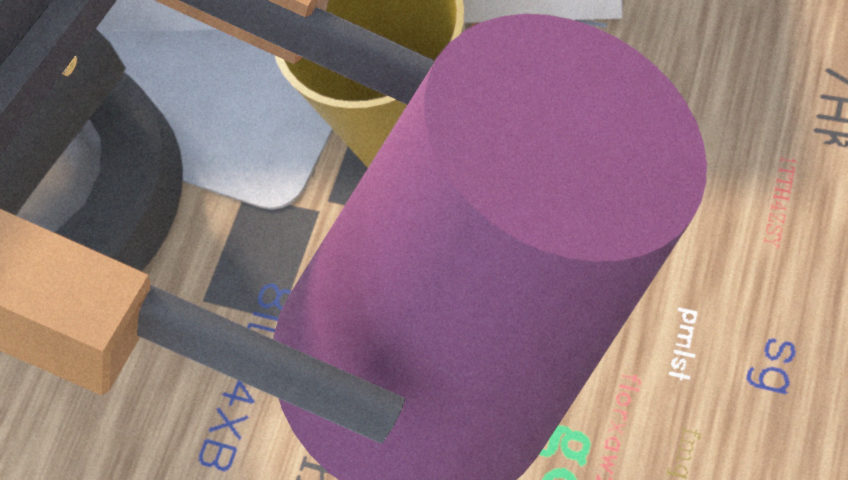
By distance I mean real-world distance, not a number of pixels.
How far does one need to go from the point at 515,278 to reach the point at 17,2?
0.107 m

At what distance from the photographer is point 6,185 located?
44.7cm

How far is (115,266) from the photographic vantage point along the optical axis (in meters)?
0.185

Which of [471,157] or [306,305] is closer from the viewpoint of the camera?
[471,157]

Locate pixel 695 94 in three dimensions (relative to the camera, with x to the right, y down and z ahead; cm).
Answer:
(13.0, -7.0, 51.5)

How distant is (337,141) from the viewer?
54.3cm

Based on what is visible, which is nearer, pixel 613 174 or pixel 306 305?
pixel 613 174

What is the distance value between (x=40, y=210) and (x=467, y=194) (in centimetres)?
37.6

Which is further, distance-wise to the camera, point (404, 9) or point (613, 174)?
point (404, 9)

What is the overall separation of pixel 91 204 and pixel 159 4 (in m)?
0.122

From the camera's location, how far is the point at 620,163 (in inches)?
6.89

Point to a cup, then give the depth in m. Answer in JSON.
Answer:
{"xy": [496, 247], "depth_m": 0.165}

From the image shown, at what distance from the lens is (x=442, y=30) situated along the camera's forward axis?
1.622ft

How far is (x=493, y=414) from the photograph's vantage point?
0.203 metres

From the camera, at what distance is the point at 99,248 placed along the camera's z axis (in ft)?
1.643

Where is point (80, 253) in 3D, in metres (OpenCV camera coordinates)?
(-0.059, 0.002, 0.184)

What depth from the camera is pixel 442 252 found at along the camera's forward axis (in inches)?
6.80

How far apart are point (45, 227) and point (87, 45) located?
3.87 inches
